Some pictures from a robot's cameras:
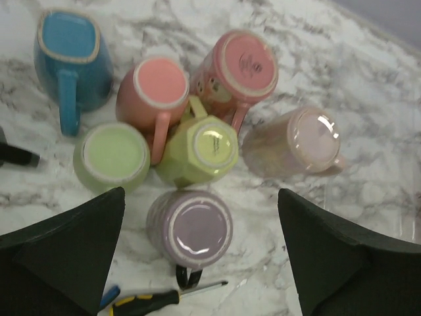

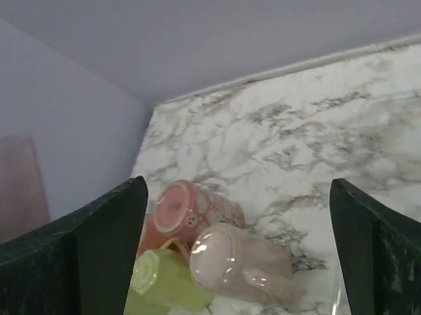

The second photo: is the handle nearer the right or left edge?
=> Right.
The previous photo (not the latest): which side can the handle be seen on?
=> Left.
